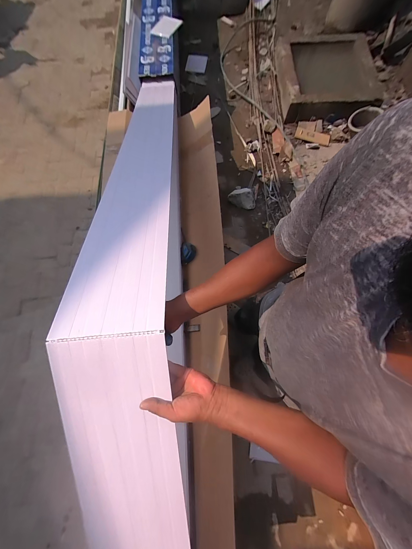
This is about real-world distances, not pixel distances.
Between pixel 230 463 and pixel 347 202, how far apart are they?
1.042 metres

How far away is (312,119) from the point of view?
185.1cm

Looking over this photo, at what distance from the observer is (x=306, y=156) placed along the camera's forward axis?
5.886 feet

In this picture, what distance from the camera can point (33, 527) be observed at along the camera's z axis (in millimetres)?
1208

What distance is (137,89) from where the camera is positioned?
141.8 centimetres

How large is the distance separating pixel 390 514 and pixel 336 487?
0.107m

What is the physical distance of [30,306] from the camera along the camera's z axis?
1.498m

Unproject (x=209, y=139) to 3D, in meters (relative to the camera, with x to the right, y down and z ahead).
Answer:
(0.020, -0.757, 1.215)

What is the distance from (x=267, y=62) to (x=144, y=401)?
2.861 metres

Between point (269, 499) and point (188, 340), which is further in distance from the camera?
point (269, 499)

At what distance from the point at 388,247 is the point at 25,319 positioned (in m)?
1.924

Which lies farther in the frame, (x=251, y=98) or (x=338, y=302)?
(x=251, y=98)

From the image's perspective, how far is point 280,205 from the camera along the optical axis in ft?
5.613

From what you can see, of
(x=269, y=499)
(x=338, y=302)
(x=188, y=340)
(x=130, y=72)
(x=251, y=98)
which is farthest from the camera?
(x=251, y=98)

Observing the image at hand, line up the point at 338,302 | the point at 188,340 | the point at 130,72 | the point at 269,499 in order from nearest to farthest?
the point at 338,302
the point at 188,340
the point at 269,499
the point at 130,72

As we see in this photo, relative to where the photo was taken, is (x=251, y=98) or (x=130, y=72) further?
(x=251, y=98)

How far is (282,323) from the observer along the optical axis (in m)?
0.434

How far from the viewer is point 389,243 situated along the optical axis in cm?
20.4

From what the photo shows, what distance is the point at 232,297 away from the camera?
48.4cm

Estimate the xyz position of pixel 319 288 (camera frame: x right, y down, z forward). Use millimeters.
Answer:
(156, 19, 298)

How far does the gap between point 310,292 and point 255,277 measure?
15.8 cm

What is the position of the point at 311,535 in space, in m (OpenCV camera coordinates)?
(0.550, 1.357, 1.129)

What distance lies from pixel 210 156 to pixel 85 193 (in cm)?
114.5
